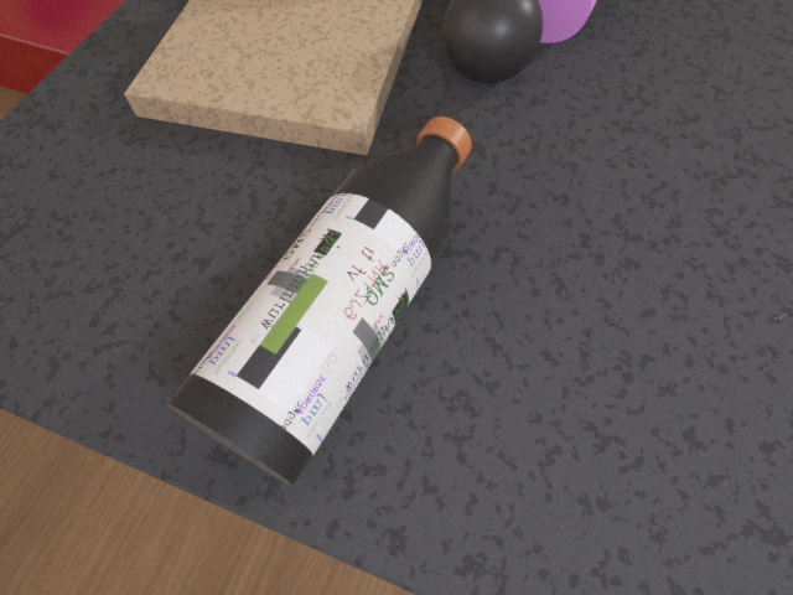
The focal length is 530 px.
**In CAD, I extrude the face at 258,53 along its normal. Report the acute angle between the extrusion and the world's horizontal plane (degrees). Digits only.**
90

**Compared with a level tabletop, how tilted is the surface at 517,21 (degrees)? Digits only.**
50

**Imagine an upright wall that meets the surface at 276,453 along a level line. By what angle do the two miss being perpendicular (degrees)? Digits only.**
53

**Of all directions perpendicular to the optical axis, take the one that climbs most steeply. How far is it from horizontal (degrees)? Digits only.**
29

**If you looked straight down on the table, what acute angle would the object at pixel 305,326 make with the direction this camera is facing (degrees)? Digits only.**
32

